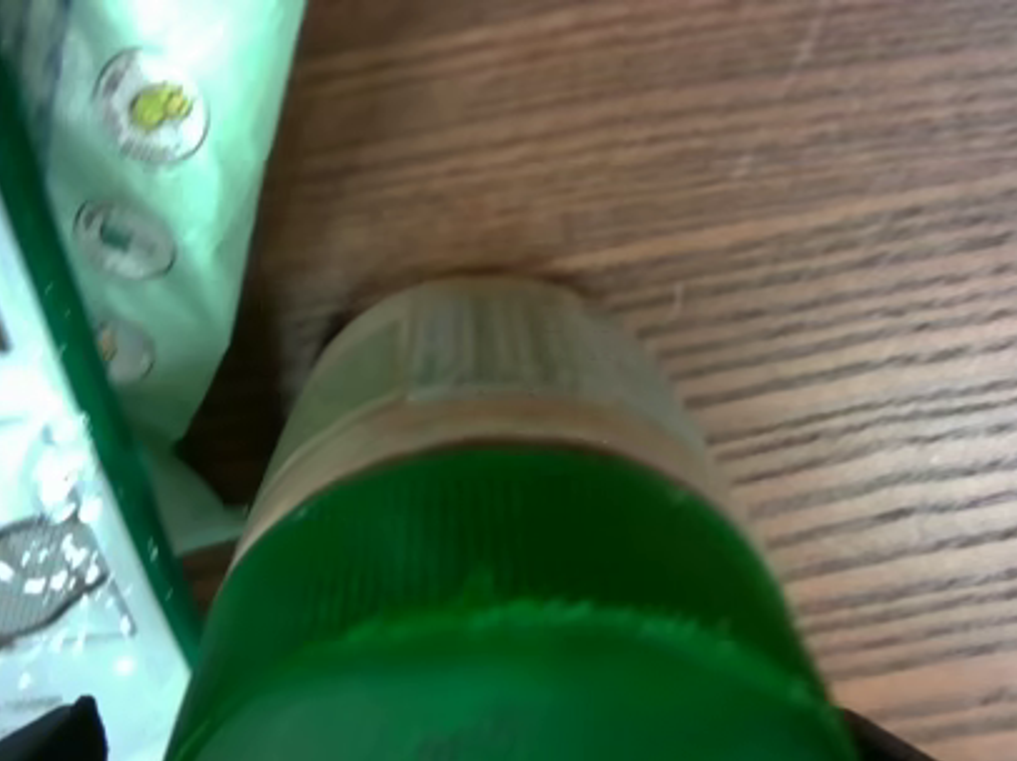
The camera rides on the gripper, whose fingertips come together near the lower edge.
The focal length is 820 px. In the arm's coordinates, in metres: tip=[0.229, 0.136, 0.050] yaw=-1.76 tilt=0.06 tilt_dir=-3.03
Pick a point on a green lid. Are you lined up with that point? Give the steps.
Green lid: pixel (509, 714)
Where the gripper would land: (451, 478)
Gap right in the picture ≈ 0.004 m
Gap up in the picture ≈ 0.027 m (measured in the arm's xy plane; from this camera angle, the point appears below the landing spot)
Picture right, in the arm's axes = (cos(yaw), sin(yaw)) = (cos(-1.76), sin(-1.76)) = (-0.188, -0.982)
Picture up, in the arm's axes = (-sin(yaw), cos(yaw)) = (0.982, -0.188)
Move = gap right · picture right + gap up · picture up = 0.004 · (-0.188, -0.982) + 0.027 · (0.982, -0.188) = (0.026, -0.009) m
Goal = tip + move = (0.229, 0.136) + (0.026, -0.009) = (0.255, 0.127) m
Distance to move = √(0.026² + (-0.009)²) = 0.028 m
Lined up (within 0.02 m)? 0.028 ≥ 0.02, so no
